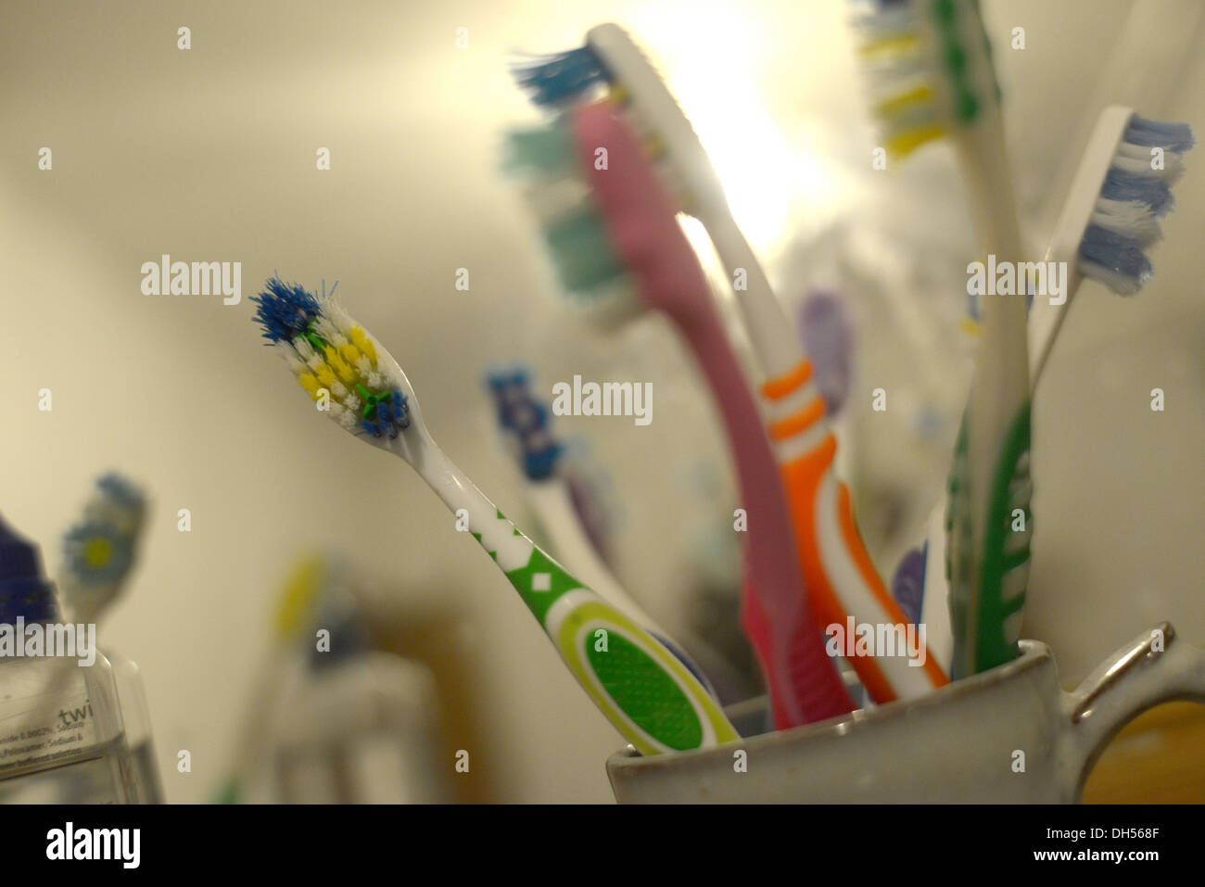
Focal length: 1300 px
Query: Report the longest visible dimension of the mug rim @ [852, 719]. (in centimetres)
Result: 7
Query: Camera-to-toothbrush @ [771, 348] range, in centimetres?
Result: 21
